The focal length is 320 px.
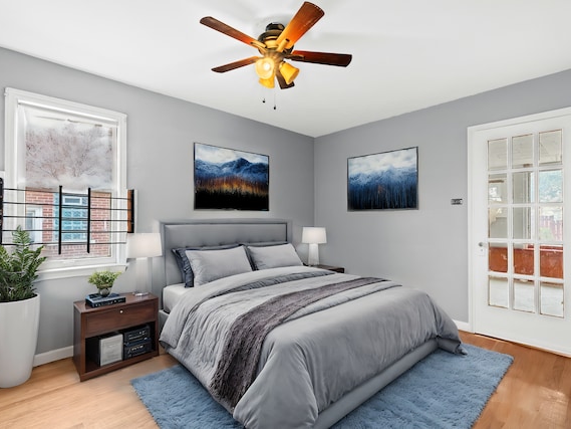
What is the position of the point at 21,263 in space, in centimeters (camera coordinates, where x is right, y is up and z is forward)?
(-203, -38, 240)

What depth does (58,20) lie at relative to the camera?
219 cm

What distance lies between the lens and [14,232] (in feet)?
8.41

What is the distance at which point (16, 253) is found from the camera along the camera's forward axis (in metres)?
2.44

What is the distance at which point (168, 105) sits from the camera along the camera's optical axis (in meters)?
3.53

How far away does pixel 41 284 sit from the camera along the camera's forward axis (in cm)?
270

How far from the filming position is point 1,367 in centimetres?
229

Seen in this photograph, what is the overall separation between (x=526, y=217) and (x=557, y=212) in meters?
0.25

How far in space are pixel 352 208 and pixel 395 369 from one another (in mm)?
2682

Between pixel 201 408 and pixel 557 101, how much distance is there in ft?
13.2

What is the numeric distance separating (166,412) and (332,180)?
151 inches

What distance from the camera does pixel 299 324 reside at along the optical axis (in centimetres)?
201

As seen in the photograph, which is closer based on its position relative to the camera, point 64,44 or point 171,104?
point 64,44

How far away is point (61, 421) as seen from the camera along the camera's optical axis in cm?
196

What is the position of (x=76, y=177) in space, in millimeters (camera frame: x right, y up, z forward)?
(-1975, 352, 2966)

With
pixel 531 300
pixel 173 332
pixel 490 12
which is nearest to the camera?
pixel 490 12

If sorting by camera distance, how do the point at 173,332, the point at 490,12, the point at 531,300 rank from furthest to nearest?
the point at 531,300, the point at 173,332, the point at 490,12

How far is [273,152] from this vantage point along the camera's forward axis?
4.65 m

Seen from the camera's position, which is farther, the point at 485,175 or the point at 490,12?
the point at 485,175

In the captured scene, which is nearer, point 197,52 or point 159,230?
point 197,52

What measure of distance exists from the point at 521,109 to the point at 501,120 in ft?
0.61

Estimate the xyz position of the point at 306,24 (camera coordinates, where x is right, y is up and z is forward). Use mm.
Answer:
(125, 1128, 1879)

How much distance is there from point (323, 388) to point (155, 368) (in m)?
1.60
